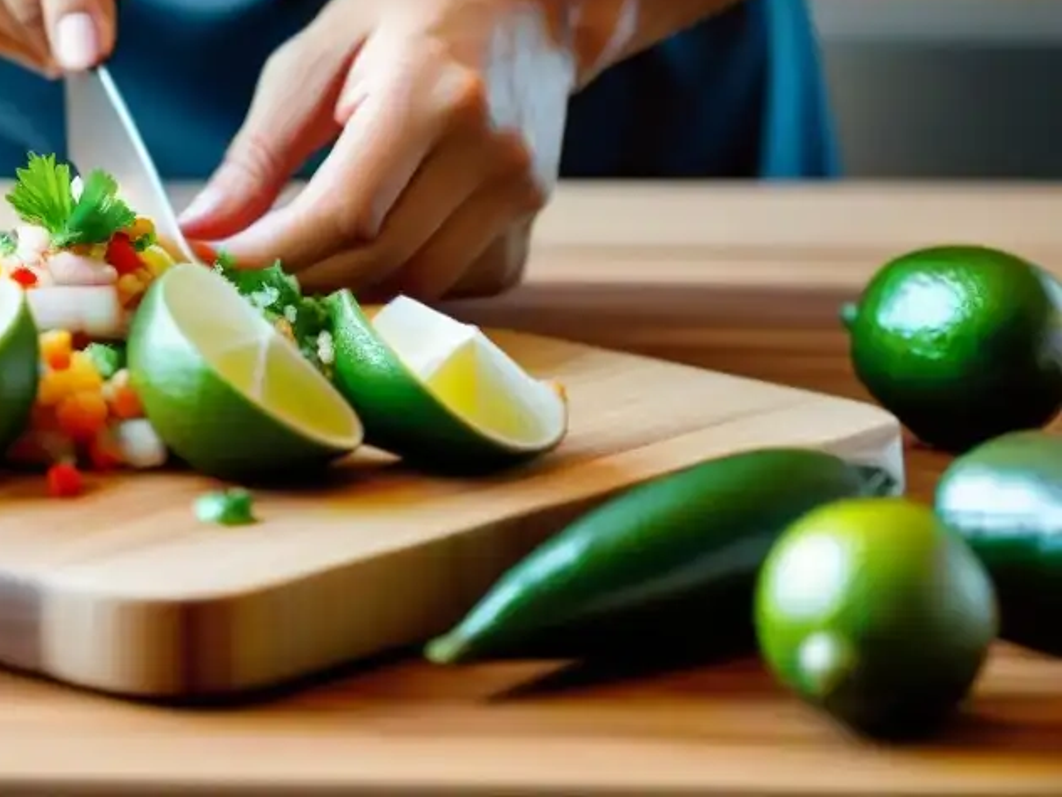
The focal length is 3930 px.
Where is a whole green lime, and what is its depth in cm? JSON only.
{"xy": [874, 614], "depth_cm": 80.7}
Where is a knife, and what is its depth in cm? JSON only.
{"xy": [118, 151], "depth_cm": 113.9}
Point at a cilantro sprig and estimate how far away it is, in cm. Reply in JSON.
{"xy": [67, 207], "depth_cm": 101.5}
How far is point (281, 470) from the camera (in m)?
0.93
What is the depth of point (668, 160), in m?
1.39
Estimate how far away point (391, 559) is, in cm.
88.6
